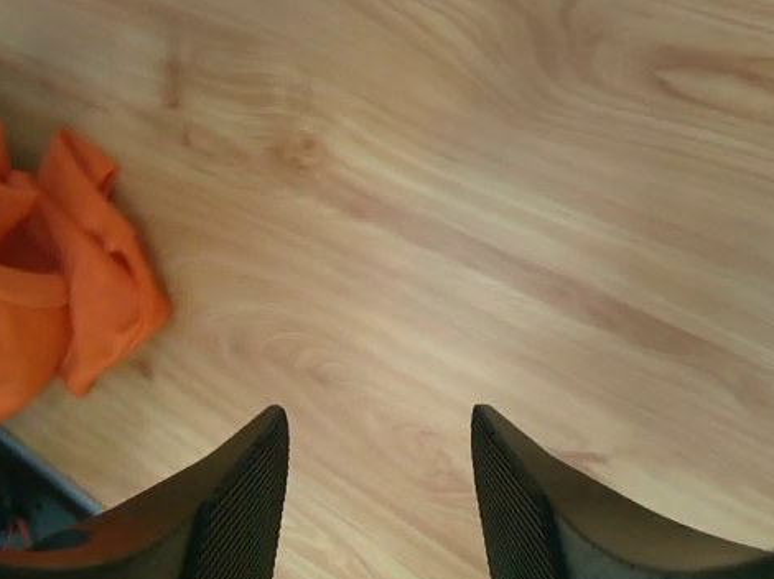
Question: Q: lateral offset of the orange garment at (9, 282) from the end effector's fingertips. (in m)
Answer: That's 0.202 m to the left.

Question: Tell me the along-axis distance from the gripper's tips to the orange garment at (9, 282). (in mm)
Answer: Roughly 163 mm ahead of the tips.

